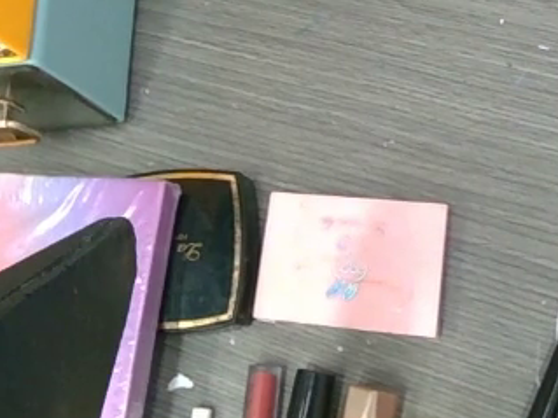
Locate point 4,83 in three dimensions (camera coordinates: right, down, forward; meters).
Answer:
(-0.105, -0.049, 0.303)

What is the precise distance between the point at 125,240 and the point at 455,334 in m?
0.175

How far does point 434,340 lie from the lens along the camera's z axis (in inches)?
11.49

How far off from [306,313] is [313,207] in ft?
0.138

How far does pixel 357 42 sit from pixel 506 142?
3.13 inches

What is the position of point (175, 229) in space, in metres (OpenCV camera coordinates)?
(-0.040, 0.008, 0.312)

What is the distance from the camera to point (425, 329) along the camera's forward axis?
284 mm

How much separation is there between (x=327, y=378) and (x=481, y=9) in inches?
6.53

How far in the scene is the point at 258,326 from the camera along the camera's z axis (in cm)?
31.5

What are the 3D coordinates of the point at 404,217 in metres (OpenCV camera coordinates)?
(0.050, 0.003, 0.295)

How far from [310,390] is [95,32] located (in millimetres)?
170

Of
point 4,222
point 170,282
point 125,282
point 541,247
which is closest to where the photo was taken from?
point 125,282

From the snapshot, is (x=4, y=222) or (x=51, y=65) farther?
(x=4, y=222)

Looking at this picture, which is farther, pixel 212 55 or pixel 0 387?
pixel 212 55

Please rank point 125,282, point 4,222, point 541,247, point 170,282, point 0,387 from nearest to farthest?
point 0,387 < point 125,282 < point 541,247 < point 170,282 < point 4,222

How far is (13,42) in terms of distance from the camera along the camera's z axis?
275mm

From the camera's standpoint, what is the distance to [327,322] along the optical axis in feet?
0.970

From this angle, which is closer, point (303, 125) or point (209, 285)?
point (209, 285)

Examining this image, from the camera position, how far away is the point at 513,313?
28.5 centimetres

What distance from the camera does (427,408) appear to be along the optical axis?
0.945ft

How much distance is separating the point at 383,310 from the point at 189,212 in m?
0.087

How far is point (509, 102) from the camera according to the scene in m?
0.302

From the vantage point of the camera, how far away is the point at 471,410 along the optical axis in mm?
283
